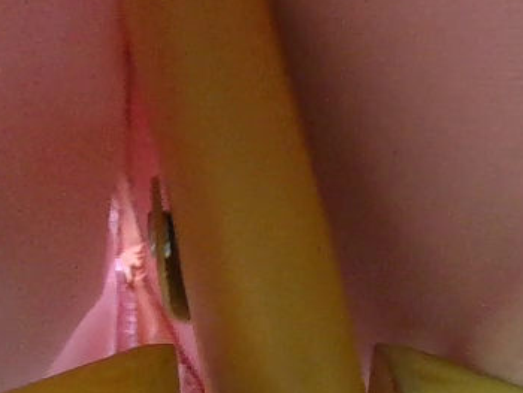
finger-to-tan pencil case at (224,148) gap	4.2 cm
